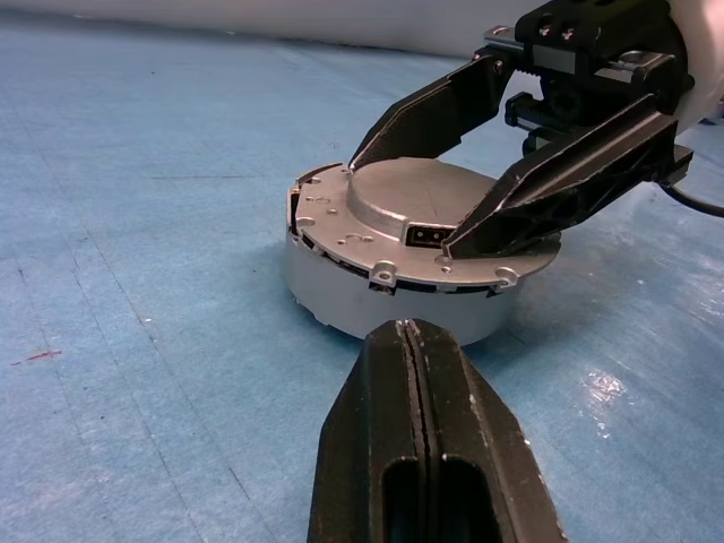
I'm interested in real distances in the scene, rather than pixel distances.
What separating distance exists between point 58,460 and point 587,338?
0.18m

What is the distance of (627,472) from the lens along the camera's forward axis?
0.13m

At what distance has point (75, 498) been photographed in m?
0.09

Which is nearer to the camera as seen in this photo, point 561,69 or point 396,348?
point 396,348

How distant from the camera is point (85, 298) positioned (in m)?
0.14

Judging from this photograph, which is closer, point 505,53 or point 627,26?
point 627,26

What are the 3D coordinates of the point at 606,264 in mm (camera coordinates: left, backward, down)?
(-129, -235, -6)

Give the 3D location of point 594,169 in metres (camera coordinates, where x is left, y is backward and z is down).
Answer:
(-0.063, -0.121, -0.029)

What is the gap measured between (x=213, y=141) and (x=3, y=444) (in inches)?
7.48

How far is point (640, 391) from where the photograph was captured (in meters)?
0.16

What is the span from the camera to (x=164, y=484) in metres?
0.10

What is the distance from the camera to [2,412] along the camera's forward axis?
10.5cm

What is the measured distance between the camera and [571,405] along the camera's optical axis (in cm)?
14.7

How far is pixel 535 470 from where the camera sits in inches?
2.38

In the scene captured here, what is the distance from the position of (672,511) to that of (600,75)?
0.13m

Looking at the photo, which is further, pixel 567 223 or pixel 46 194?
pixel 46 194

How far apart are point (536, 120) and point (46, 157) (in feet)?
0.70
